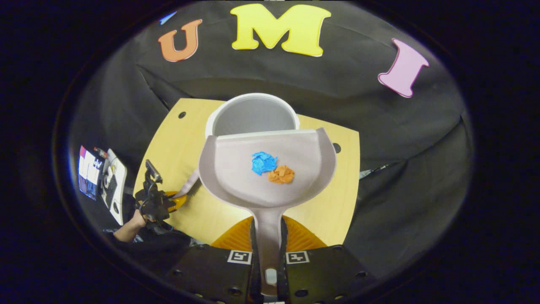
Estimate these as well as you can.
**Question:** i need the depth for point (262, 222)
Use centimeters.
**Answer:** 12.2 cm

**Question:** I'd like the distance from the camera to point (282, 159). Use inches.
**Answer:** 7.6 in

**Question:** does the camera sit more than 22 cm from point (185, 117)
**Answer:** yes

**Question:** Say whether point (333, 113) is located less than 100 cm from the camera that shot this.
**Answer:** yes

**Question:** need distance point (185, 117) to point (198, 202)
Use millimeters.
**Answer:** 428 mm

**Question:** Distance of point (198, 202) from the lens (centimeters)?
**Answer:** 42.9 cm

